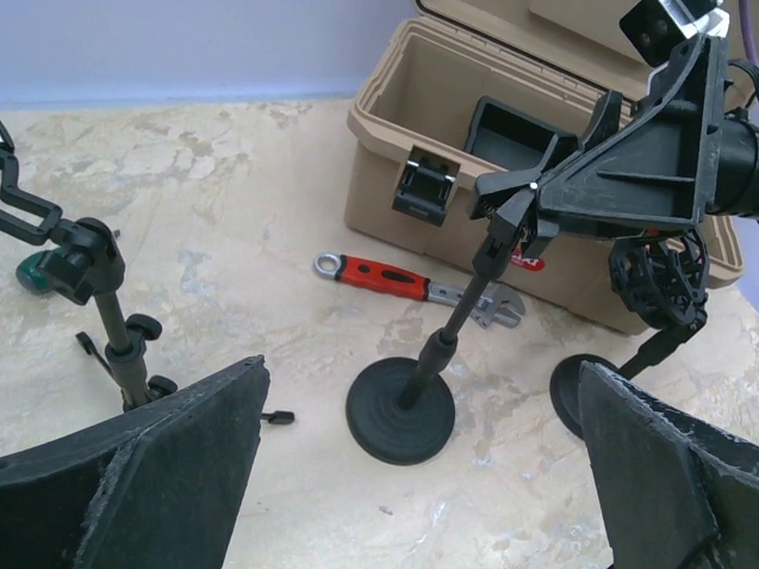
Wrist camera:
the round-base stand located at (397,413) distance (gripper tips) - 367mm
